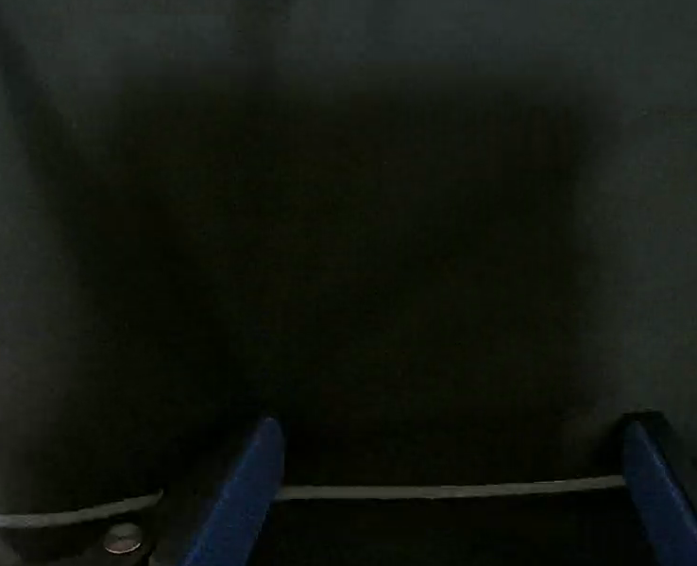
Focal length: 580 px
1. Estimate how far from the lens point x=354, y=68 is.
109 mm.
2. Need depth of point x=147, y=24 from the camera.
106 mm.
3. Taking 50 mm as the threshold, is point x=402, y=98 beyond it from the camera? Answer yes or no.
Yes.
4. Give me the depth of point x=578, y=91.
110 mm.
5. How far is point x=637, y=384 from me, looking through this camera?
111 mm.
